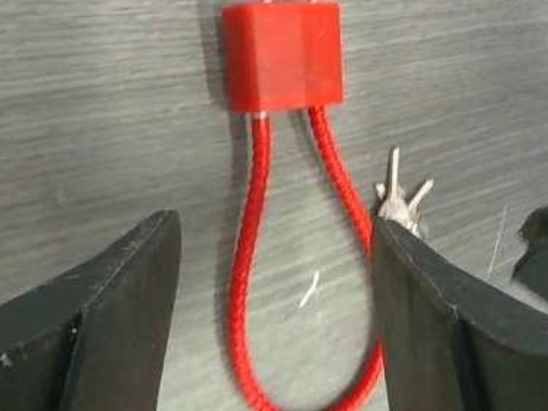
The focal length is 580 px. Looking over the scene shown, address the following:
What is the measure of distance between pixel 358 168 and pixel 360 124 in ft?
0.047

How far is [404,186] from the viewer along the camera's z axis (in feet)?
0.648

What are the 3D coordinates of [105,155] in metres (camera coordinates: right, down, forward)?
(-0.043, -0.013, 0.149)

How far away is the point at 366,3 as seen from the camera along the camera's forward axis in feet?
0.595

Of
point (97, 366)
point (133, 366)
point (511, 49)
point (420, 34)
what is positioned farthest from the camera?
point (511, 49)

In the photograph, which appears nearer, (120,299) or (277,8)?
(120,299)

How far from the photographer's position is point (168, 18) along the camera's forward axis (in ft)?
0.498

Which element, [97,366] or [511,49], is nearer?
[97,366]

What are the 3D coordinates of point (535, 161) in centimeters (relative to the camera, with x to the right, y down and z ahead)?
(10.5, -1.8, 22.9)

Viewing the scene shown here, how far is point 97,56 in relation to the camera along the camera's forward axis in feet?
0.475

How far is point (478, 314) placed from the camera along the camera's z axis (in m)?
0.085

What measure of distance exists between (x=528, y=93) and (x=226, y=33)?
135 millimetres

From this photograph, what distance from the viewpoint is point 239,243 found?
0.541 feet

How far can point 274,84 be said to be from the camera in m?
0.149

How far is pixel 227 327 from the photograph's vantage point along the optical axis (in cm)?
17.0

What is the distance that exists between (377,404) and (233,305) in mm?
72

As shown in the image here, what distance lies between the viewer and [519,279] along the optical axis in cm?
15.4

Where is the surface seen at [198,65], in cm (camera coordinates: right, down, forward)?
(-2.1, -3.9, 15.8)

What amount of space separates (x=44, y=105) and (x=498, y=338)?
0.115 metres

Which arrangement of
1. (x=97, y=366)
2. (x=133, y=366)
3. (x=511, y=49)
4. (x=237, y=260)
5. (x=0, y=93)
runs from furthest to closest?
(x=511, y=49)
(x=237, y=260)
(x=0, y=93)
(x=133, y=366)
(x=97, y=366)

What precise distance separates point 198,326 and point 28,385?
0.343ft

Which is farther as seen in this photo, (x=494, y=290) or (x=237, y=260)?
(x=237, y=260)

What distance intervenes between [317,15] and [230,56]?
0.026 meters
